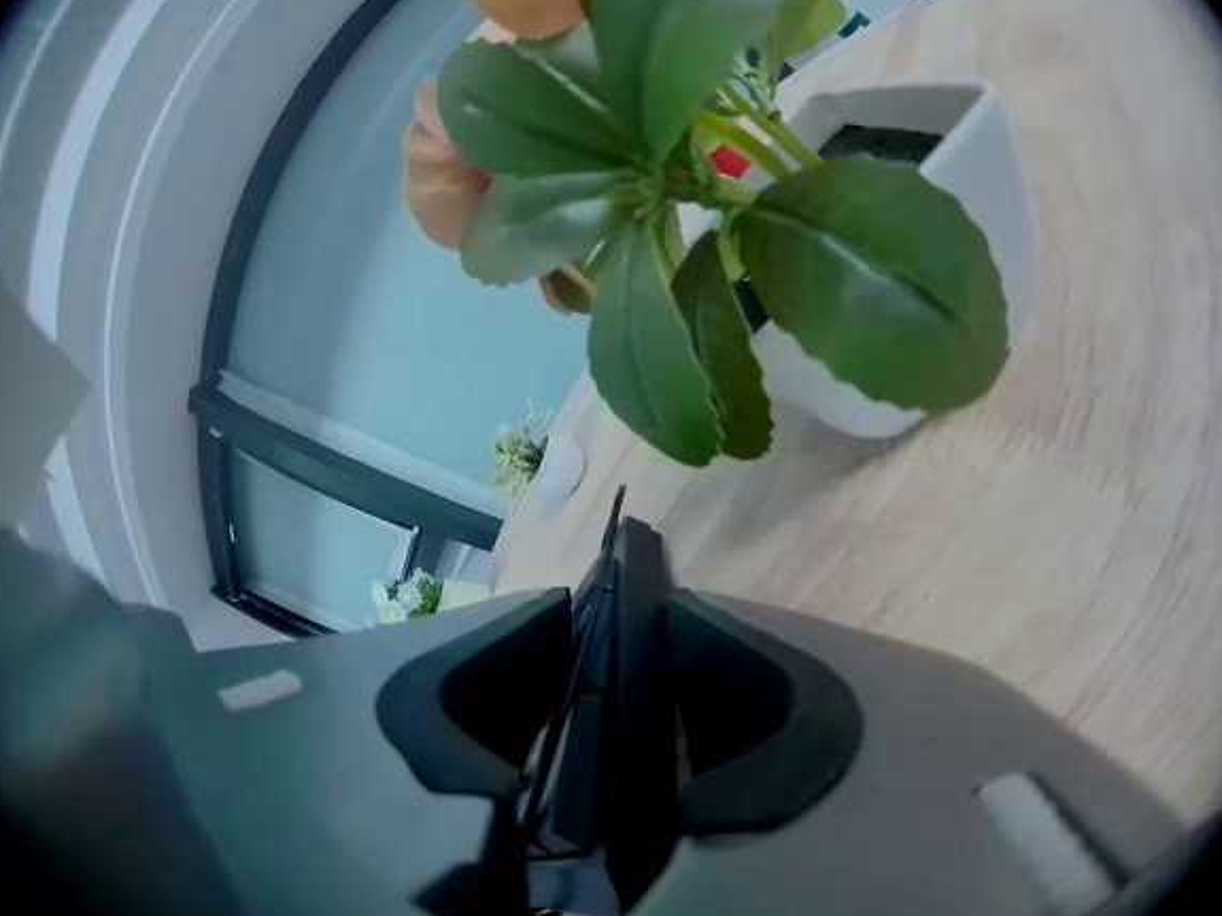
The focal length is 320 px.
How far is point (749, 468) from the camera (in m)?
0.13
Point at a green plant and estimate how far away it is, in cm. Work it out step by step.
Location: (517, 449)
Endpoints: (510, 495), (523, 419)
Size in the image = sqrt((523 - 510)^2 + (495 - 419)^2) = 77 px
True size: about 7.5 cm
Distance from the camera = focal length * true size / size in the image = 320 * 7.5 / 77 = 31.2 cm
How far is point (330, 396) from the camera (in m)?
0.73
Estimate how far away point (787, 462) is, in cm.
11.7
